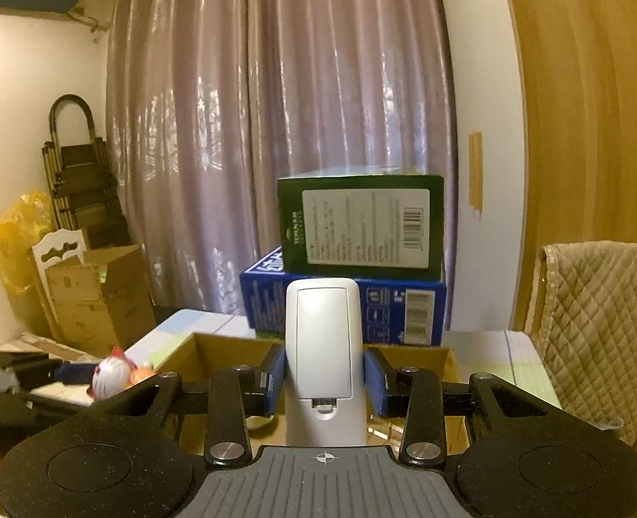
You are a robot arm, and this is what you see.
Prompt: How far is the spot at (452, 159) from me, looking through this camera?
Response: 1.23 meters.

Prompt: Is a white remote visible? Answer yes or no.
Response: Yes.

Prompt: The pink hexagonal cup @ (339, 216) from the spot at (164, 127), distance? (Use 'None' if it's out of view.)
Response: None

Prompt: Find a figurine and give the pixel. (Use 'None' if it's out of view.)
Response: (111, 374)

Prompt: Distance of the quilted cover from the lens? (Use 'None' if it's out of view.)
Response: 0.45 meters.

